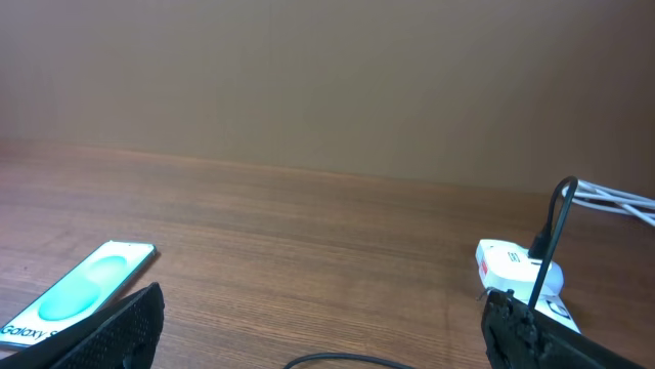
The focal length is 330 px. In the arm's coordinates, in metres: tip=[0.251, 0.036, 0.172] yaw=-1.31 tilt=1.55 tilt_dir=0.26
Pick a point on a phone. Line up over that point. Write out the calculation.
Phone: pixel (92, 283)
Spot straight below the gripper: below the picture
Error right in the picture: about -0.234 m
Error up in the picture: about 0.192 m
Picture right, in the arm's axes = (cos(yaw), sin(yaw)) = (cos(-1.31), sin(-1.31)) = (0.258, -0.966)
Picture up, in the arm's axes = (-sin(yaw), cos(yaw)) = (0.966, 0.258)
Move = error right * picture right + error up * picture up = -0.234 * (0.258, -0.966) + 0.192 * (0.966, 0.258) = (0.125, 0.276) m
Target = tip + move = (0.251, 0.036) + (0.125, 0.276) = (0.376, 0.312) m
Distance to move = sqrt(0.125^2 + 0.276^2) = 0.303 m
Lined up already (within 0.02 m)? 0.303 >= 0.02, so no
